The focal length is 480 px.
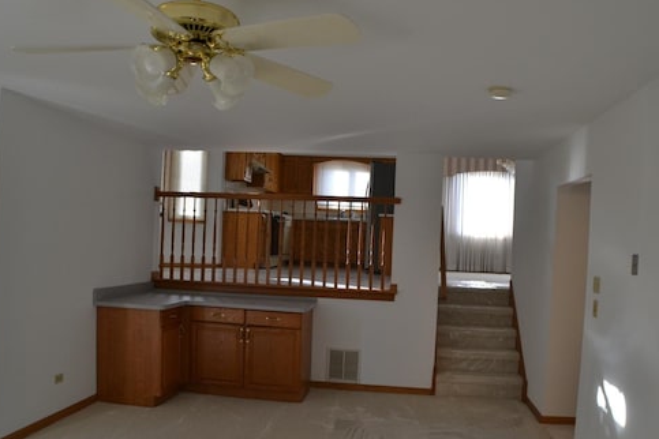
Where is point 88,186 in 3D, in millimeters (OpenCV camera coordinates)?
(-1993, -271, 4140)

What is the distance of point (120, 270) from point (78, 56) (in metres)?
2.54

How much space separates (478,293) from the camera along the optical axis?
5.62 metres

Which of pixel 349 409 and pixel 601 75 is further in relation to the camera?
pixel 349 409

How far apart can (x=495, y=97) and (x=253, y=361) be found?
121 inches

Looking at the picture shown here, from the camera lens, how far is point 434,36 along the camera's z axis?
208cm

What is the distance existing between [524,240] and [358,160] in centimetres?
491

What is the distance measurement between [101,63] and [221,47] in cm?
130

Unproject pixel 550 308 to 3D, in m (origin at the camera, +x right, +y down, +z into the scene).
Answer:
(1.89, 0.76, 4.02)

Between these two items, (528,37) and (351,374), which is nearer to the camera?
(528,37)

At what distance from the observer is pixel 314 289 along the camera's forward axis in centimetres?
486

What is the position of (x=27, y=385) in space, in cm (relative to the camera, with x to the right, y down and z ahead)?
(-215, 119, 353)

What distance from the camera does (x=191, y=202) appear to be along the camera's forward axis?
664cm

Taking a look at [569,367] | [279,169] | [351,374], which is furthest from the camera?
[279,169]

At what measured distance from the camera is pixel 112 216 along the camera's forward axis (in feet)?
14.7

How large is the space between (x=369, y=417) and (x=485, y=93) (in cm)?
279

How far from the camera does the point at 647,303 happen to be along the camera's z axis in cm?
236

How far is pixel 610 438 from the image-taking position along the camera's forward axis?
2.65 meters

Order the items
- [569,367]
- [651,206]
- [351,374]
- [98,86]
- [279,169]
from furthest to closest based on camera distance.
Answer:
[279,169]
[351,374]
[569,367]
[98,86]
[651,206]

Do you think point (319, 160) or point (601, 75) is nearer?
point (601, 75)

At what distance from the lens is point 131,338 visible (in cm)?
420

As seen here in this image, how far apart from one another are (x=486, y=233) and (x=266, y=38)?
8190mm

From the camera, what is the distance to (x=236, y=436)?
11.8 feet
